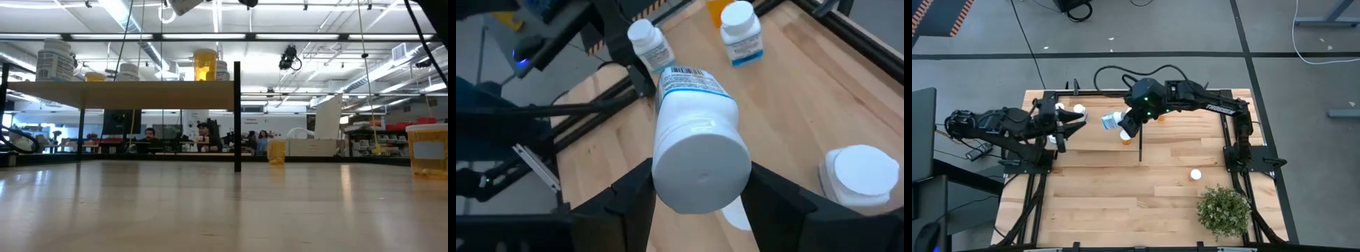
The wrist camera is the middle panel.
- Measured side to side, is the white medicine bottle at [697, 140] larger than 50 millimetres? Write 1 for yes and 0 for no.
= 0
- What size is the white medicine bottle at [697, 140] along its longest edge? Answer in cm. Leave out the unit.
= 7.1
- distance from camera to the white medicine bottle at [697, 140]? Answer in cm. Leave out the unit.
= 8.0
